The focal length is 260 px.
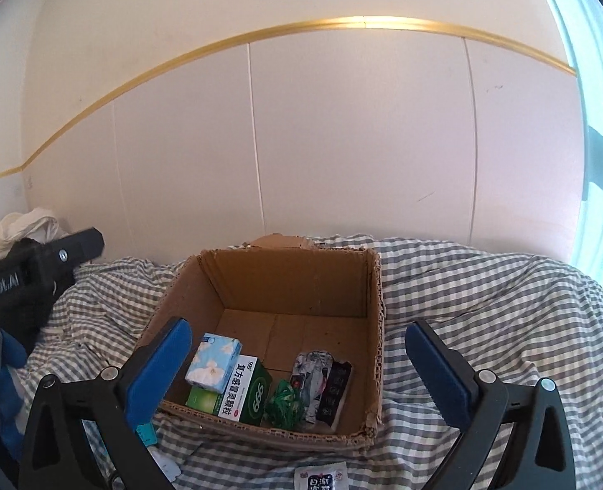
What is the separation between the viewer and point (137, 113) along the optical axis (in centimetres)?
45.1

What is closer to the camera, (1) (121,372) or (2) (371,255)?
(1) (121,372)

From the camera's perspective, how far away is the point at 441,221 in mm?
418

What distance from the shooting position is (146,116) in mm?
450

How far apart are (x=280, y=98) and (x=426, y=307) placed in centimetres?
41.4

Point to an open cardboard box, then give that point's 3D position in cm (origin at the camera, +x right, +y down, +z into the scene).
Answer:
[291, 274], at (-1.4, 4.2, 36.4)

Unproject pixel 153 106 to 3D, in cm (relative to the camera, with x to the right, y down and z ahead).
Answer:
(-32.4, -30.4, 43.9)

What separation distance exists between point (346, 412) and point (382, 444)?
0.239ft

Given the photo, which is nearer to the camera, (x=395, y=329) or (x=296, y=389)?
(x=296, y=389)

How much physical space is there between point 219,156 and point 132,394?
46.6 centimetres

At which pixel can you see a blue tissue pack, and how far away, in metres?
(215,360), 0.276 metres

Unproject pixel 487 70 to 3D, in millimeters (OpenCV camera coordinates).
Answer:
(334, -311, 289)

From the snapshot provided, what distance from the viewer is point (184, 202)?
51.1 centimetres

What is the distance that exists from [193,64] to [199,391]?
0.566 metres

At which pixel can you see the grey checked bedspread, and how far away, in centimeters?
(488, 299), 31.1 centimeters

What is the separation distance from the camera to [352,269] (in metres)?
0.334

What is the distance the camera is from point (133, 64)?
40.6 centimetres

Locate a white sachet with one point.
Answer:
(321, 485)

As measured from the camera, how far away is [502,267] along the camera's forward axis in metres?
0.326

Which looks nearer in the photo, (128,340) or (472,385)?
(472,385)

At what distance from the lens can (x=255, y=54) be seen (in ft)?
1.206

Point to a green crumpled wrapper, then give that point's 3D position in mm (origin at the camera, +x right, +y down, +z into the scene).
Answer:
(285,404), at (-19, 190, 266)
